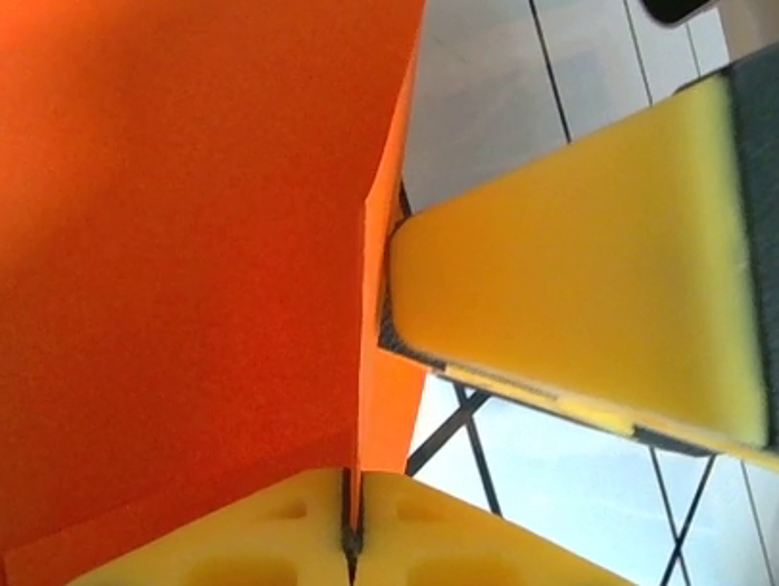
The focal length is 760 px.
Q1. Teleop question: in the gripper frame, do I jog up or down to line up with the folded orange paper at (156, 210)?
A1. up

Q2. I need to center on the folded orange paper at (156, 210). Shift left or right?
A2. left

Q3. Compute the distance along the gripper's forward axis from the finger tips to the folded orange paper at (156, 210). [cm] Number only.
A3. 2.9

